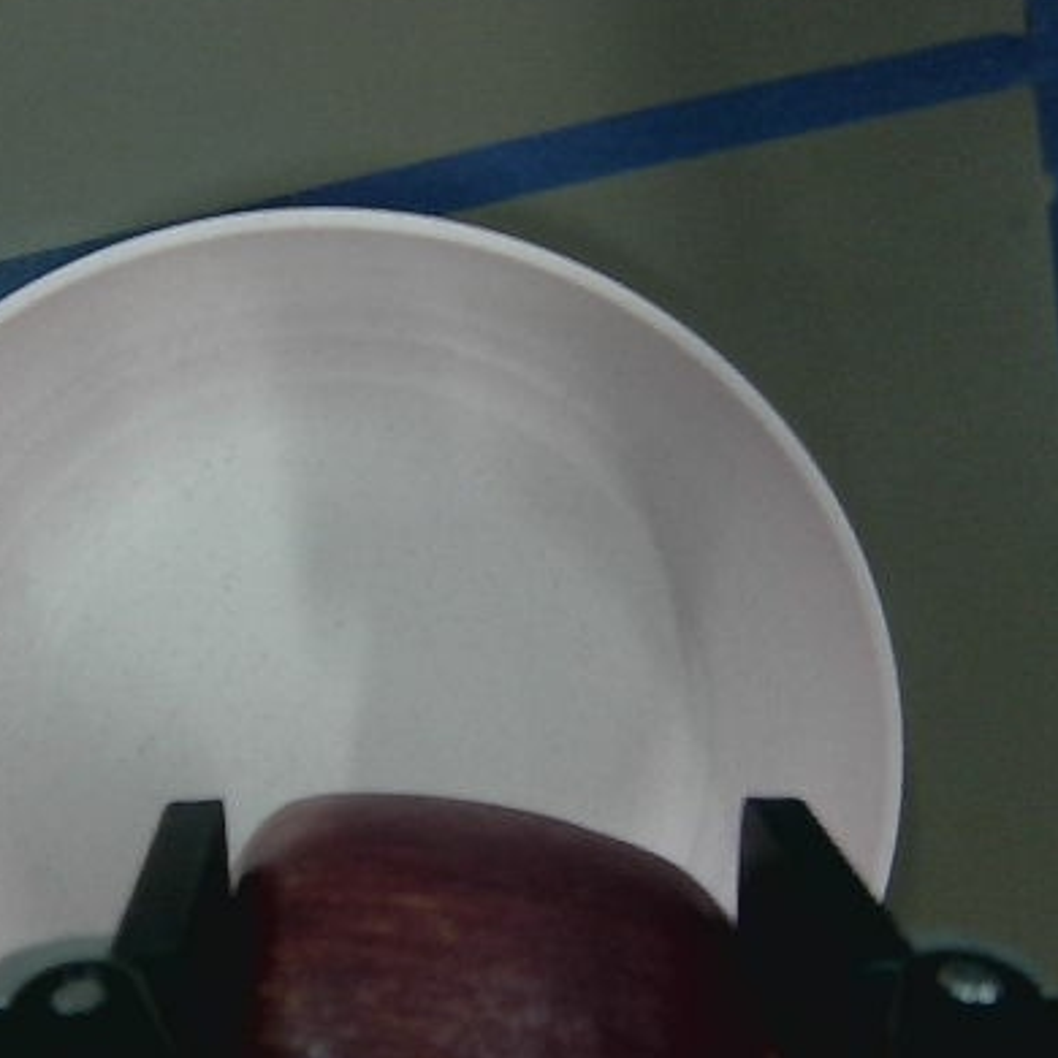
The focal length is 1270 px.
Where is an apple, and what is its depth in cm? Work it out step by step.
Location: (500, 1021)
Edge pixels: (250, 1006), (750, 1006)
Size in the image = 750 - 250 = 500 px
True size ≈ 5.4 cm
Depth = focal length * true size / size in the image = 1270 * 5.4 / 500 = 13.7 cm
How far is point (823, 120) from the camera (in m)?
0.23
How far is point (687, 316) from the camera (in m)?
0.23
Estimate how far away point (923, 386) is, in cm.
23.5
